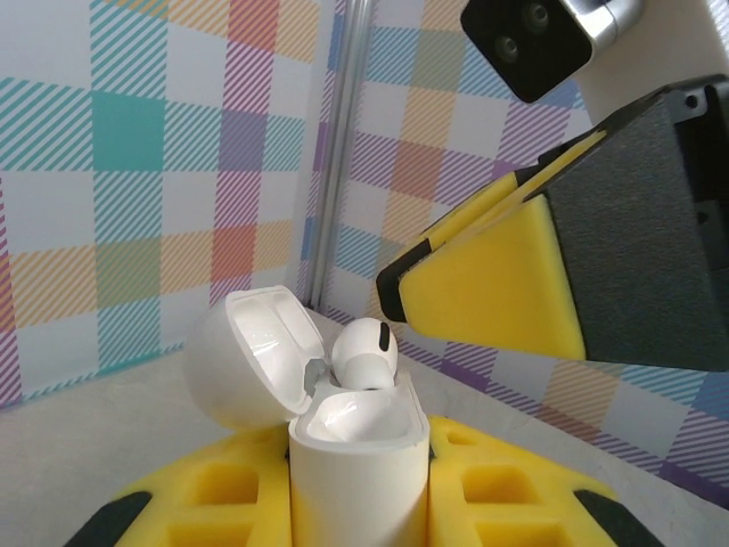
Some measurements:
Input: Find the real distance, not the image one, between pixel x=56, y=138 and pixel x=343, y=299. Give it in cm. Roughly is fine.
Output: 56 centimeters
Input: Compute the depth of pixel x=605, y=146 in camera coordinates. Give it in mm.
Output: 88 millimeters
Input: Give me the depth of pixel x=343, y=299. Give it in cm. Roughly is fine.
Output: 91 centimeters
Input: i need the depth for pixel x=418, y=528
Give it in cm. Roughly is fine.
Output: 6 centimeters
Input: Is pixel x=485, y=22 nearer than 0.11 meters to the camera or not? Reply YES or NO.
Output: NO
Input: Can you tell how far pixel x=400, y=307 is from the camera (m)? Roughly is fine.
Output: 0.14 meters
